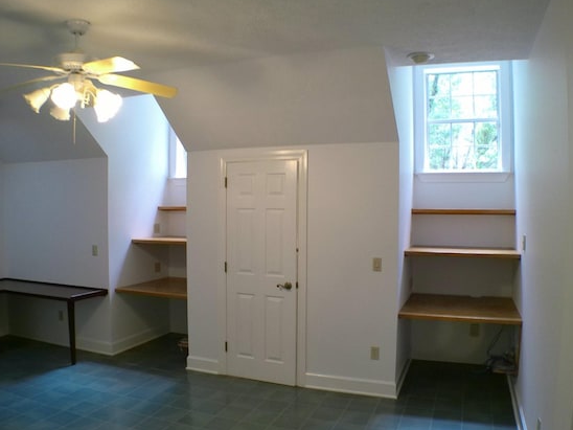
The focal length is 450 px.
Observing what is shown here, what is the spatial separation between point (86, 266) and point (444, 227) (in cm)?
390

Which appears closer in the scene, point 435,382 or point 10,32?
point 10,32

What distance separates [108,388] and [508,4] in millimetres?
4131

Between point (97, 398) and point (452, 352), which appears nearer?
point (97, 398)

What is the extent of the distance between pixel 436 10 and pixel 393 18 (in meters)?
0.23

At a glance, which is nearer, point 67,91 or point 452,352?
point 67,91

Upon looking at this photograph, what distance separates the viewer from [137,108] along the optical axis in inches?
206

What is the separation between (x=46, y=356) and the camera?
4.89 m

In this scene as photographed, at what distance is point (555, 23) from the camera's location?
7.03ft

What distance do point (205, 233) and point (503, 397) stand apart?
2999 millimetres

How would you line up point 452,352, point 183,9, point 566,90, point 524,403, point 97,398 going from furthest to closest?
point 452,352
point 97,398
point 524,403
point 183,9
point 566,90

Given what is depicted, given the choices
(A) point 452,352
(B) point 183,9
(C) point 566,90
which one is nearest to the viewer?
(C) point 566,90

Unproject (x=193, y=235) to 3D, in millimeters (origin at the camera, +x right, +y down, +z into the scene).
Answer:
(-905, 205, 4414)

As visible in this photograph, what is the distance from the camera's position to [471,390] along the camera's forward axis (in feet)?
12.9

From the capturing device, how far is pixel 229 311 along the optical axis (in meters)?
4.27

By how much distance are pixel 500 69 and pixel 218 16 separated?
129 inches

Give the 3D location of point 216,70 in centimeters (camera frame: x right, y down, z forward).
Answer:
(-54, -112, 355)

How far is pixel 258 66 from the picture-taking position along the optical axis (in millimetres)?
3407

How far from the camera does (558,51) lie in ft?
6.73

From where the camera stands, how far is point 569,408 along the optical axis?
1.69 m

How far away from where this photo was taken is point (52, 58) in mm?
3221

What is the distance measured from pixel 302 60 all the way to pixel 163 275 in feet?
11.3

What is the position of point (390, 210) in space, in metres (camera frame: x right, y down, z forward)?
(0.86, -0.03, 3.73)
